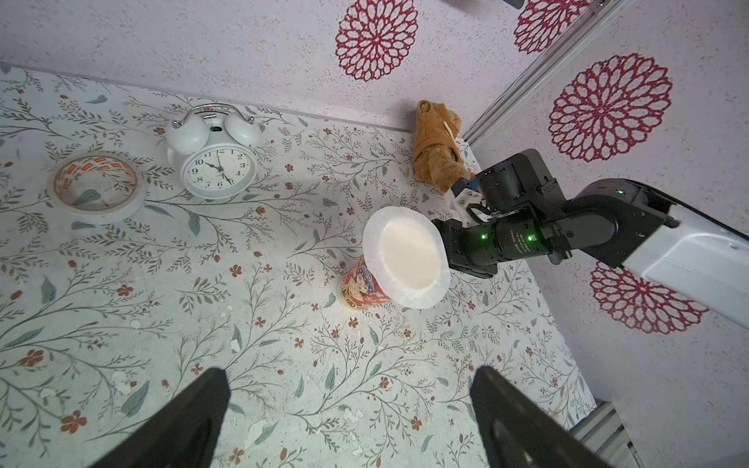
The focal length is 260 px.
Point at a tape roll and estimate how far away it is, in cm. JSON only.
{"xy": [94, 186], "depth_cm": 34.7}
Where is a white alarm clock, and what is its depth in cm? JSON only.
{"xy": [212, 139], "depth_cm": 32.5}
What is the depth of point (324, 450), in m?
0.34
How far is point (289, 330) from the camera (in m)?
0.38
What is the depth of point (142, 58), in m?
0.44
